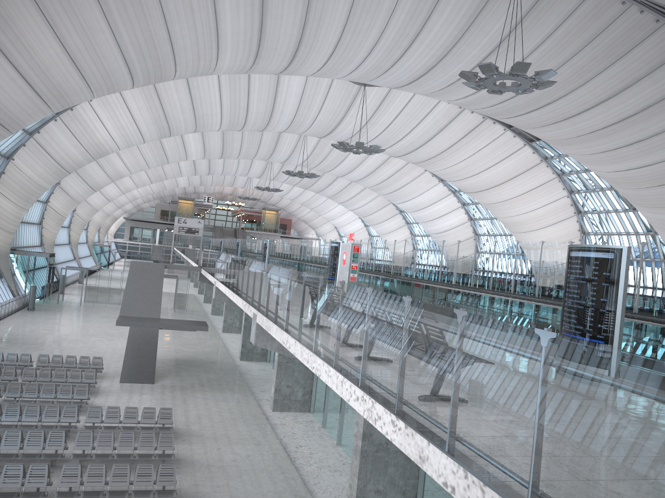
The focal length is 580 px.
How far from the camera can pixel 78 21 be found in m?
23.2

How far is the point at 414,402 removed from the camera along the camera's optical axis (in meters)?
4.79

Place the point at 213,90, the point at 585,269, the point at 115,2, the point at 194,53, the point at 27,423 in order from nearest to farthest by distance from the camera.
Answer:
1. the point at 585,269
2. the point at 27,423
3. the point at 115,2
4. the point at 194,53
5. the point at 213,90

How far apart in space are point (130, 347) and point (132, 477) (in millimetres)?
12997

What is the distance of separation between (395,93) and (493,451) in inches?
1674

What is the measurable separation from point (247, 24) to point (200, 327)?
13.8 m

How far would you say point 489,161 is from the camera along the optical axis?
4986cm

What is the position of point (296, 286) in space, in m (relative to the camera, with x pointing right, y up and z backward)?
(-0.58, -0.60, -9.27)

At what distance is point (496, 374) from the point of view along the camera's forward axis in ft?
12.2

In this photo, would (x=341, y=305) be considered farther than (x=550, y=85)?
No

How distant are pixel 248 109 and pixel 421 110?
44.6ft

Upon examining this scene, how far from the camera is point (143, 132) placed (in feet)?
145

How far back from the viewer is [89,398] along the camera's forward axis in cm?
2069

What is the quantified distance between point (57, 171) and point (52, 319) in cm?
1134

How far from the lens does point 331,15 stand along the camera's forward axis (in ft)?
86.8

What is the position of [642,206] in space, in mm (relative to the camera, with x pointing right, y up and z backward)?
(21791, 2989, -40471)

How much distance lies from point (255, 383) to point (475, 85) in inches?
662

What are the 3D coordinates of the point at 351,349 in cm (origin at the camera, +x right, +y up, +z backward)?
(21, -113, -642)

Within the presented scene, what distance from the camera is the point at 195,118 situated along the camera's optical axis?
44622 mm

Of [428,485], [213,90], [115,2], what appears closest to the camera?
[428,485]

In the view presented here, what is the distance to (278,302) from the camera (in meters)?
10.5

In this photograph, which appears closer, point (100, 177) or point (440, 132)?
point (440, 132)

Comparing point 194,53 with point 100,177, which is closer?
point 194,53
